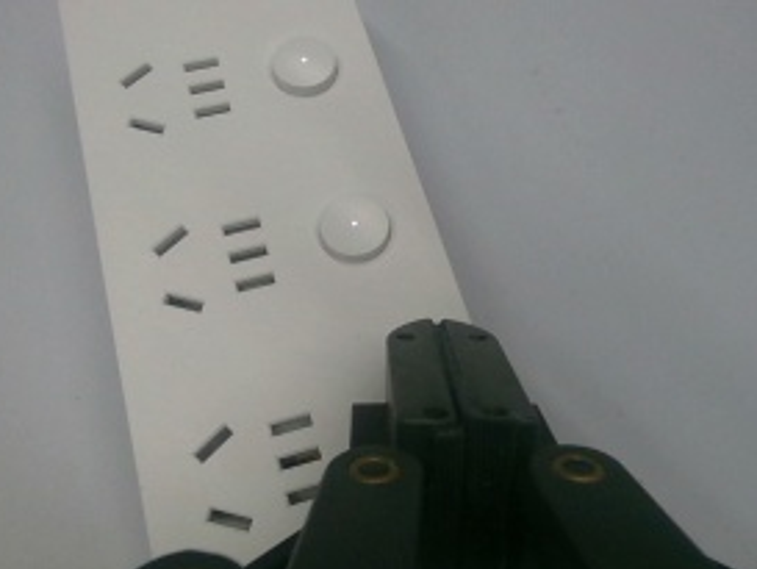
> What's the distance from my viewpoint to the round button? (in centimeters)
12.1cm.
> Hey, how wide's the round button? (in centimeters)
1.4cm.
